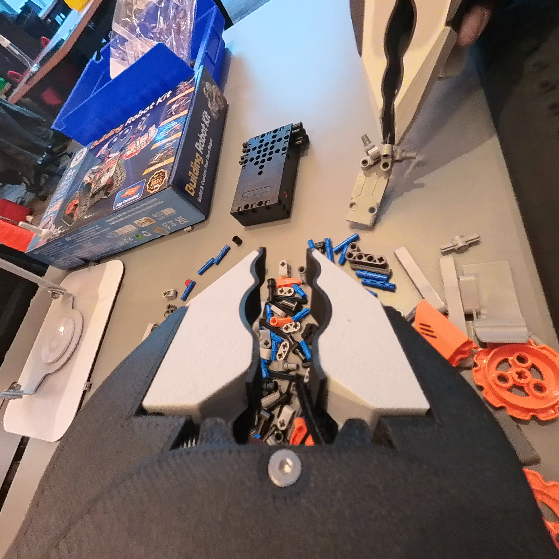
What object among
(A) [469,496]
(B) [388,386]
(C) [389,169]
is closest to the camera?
(A) [469,496]

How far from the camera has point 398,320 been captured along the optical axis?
8.7cm

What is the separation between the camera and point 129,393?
6.7 centimetres

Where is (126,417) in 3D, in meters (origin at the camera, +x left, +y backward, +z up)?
(0.034, -0.062, -0.032)

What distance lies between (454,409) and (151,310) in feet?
1.04

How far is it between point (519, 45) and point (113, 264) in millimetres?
482

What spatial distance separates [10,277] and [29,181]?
9.862ft

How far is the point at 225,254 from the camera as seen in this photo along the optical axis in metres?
0.29

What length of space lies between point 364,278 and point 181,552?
0.601 ft

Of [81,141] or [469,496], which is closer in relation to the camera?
[469,496]

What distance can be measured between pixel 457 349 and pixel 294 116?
31.1 centimetres

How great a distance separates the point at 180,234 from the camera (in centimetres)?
34.6

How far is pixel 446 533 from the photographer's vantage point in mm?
40

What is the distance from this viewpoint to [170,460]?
5.0cm

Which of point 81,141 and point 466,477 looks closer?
point 466,477

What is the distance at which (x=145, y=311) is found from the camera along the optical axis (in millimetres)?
319

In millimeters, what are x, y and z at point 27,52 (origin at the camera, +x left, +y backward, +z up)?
(1946, -2163, 1755)

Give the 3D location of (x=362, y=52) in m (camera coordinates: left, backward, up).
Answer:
(-0.060, -0.193, 0.163)

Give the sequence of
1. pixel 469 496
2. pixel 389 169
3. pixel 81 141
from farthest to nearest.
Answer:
pixel 81 141 > pixel 389 169 > pixel 469 496

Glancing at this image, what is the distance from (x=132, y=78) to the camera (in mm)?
402

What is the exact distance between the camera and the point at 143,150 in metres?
0.35

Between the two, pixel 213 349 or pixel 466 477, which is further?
pixel 213 349

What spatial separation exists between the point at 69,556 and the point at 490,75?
0.33 metres
